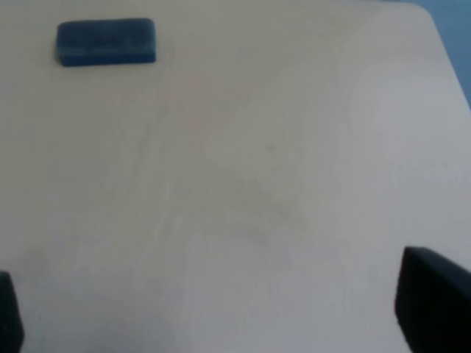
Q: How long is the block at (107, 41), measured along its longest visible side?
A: Somewhere around 11.0 centimetres.
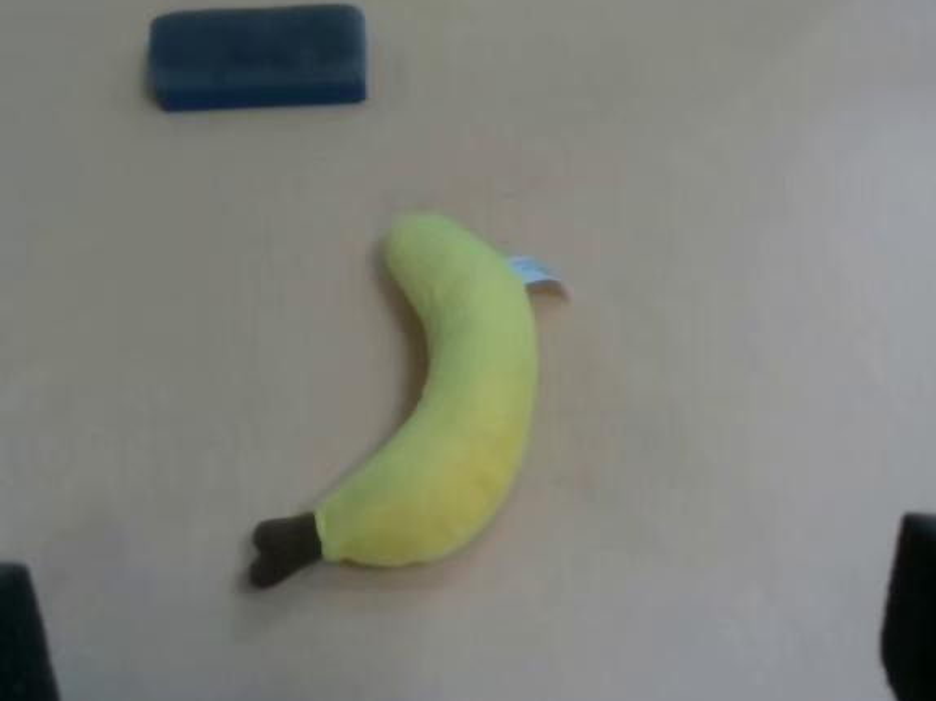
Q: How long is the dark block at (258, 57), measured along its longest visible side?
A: Somewhere around 11.0 centimetres.
